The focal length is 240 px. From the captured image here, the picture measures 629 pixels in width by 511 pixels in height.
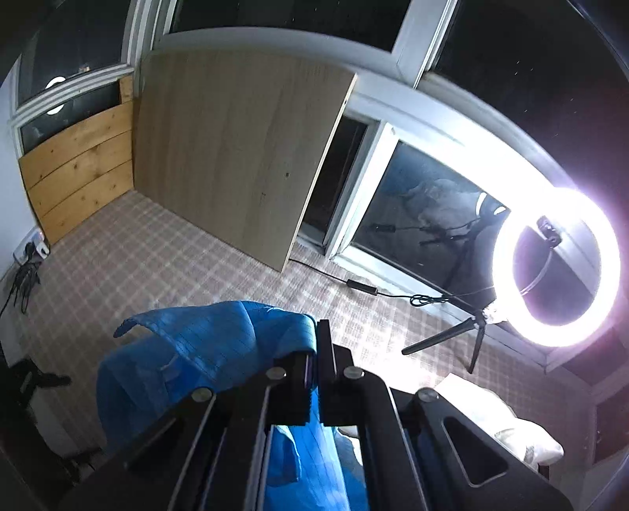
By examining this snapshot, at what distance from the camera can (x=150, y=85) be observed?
0.394 m

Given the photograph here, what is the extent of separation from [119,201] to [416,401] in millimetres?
876

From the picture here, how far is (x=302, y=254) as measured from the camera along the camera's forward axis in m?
0.614

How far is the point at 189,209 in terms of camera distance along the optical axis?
57.0 centimetres

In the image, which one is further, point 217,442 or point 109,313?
point 109,313

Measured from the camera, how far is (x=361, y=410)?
6.4cm

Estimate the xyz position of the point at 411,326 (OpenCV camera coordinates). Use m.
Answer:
(0.235, 0.156, 0.550)

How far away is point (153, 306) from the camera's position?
1.373 feet

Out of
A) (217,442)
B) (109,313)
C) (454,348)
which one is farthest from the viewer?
(454,348)

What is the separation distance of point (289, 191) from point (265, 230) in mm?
113

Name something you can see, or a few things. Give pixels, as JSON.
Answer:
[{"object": "ring light", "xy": [556, 267]}, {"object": "power strip", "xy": [29, 249]}, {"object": "wooden board", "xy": [232, 158]}]

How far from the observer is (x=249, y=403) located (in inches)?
2.51

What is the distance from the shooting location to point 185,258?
0.518 meters

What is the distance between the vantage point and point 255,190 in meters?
0.474

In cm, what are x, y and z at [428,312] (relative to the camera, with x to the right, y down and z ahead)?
(30.0, 13.3, 59.1)

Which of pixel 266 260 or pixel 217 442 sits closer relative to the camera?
pixel 217 442

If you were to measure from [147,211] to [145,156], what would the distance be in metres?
0.166

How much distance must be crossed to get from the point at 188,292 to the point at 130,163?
1.775ft
